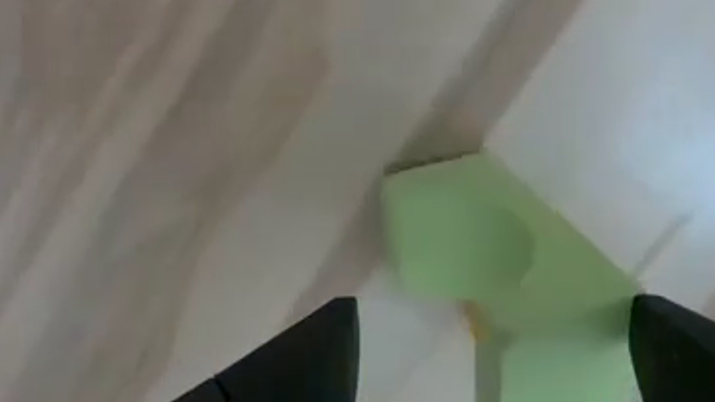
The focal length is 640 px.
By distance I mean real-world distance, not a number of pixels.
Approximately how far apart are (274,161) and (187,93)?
2.3 cm

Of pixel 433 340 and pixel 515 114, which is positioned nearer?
pixel 515 114

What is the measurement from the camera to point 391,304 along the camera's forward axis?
16.8 centimetres

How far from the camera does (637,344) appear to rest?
98 mm

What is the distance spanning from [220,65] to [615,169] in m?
0.101

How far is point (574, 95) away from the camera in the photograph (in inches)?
5.82

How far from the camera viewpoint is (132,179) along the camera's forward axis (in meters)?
0.139

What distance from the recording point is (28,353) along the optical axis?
0.155m

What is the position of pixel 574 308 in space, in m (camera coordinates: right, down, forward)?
(0.038, 0.019, 0.106)

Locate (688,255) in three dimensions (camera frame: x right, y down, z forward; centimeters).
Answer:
(10.0, 1.7, 18.0)

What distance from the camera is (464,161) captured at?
0.480ft

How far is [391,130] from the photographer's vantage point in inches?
5.67

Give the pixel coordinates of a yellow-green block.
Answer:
(478, 250)

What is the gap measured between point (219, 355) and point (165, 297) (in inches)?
0.88

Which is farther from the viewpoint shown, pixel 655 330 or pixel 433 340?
pixel 433 340

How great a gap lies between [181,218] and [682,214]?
0.134 meters

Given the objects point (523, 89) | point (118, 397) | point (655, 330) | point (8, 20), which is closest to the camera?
point (655, 330)

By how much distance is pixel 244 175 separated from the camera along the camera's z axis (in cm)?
14.3
